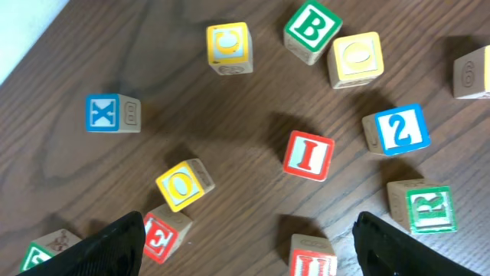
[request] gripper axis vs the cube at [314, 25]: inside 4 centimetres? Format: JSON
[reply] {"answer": false}
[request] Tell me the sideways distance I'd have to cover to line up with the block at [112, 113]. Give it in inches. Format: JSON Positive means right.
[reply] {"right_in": -4.2}
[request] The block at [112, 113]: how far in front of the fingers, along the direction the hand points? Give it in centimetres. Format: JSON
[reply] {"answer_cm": 11.4}
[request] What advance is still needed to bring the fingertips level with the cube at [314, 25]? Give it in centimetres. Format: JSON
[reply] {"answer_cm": 12.1}
